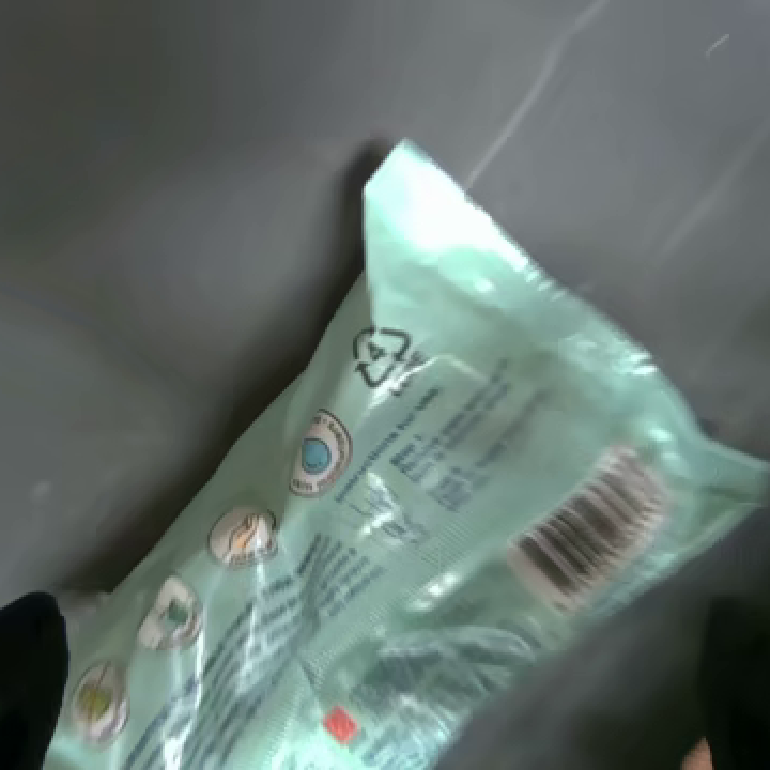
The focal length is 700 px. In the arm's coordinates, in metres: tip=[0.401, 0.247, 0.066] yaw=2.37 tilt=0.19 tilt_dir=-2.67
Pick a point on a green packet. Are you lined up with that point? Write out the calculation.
Green packet: pixel (478, 480)
Going straight down, the gripper lands at: (359, 556)
Offset right in the image ~ 0.019 m
Offset up in the image ~ 0.013 m
Image right, in the arm's axes = (cos(yaw), sin(yaw)) = (cos(2.37), sin(2.37)) = (-0.717, 0.697)
Image up, in the arm's axes = (-sin(yaw), cos(yaw)) = (-0.697, -0.717)
Move = offset right * image right + offset up * image up = 0.019 * (-0.717, 0.697) + 0.013 * (-0.697, -0.717) = (-0.023, 0.004) m
Target = tip + move = (0.401, 0.247) + (-0.023, 0.004) = (0.378, 0.251) m
Distance to move = sqrt((-0.023)**2 + 0.004**2) = 0.023 m
Lined up (within 0.02 m)? 0.023 >= 0.02, so no
